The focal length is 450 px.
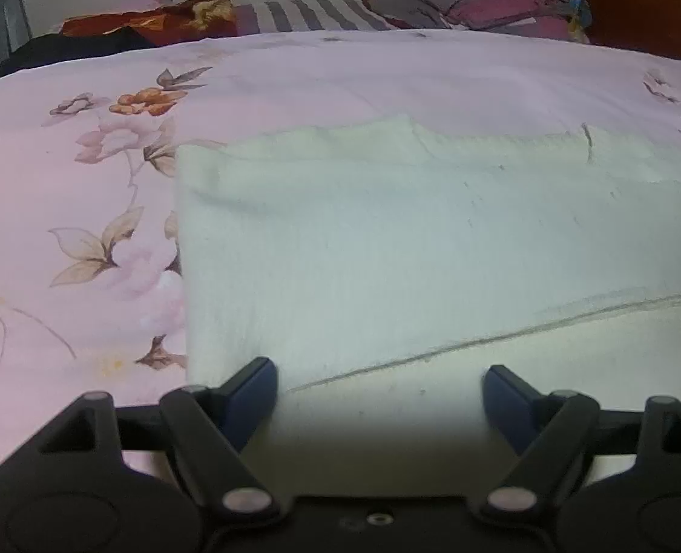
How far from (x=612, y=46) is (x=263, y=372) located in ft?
5.438

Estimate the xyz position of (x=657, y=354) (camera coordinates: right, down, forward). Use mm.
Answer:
(144, 37, 168)

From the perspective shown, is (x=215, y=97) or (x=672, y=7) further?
(x=672, y=7)

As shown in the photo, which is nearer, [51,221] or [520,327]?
[520,327]

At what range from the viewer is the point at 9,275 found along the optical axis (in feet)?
0.609

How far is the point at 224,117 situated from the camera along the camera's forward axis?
0.934 ft

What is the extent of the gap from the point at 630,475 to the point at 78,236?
9.63 inches

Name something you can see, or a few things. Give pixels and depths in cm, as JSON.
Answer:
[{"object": "white garment", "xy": [453, 266], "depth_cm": 20.0}, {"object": "pink floral bedspread", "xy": [29, 230], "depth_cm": 20.8}]

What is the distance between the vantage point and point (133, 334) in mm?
170

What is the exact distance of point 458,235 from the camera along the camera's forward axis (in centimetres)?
21.5

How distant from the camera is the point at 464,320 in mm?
179

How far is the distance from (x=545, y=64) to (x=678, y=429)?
0.455 meters

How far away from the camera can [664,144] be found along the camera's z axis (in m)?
0.323

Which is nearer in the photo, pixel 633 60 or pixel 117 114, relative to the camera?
pixel 117 114

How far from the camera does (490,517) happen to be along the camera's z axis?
5.6cm

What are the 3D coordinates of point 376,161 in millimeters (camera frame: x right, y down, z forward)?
(21, -67, 256)

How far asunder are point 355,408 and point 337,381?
0.040ft

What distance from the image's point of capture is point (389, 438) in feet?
0.476
